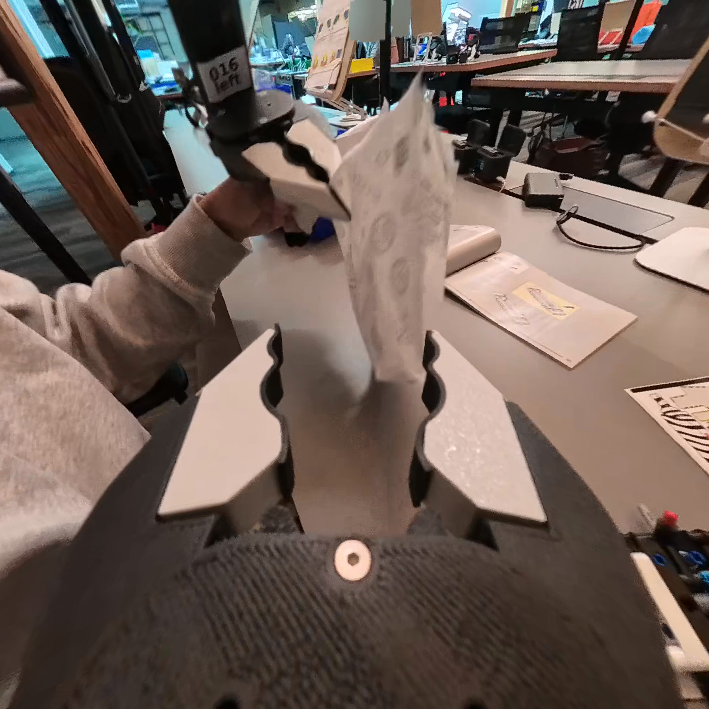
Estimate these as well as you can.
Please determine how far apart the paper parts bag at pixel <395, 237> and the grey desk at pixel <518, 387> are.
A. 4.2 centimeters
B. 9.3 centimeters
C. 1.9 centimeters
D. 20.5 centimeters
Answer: D.
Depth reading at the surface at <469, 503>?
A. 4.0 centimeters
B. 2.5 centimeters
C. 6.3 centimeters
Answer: C.
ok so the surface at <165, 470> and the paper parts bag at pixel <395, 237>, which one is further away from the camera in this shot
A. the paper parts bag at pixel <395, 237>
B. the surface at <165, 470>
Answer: A.
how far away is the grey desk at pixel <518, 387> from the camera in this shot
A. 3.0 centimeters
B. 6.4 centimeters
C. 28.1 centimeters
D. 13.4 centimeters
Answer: C.
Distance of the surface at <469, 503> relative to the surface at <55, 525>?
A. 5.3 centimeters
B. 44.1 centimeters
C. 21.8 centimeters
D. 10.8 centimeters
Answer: C.
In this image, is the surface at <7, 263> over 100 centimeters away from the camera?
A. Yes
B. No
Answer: A.
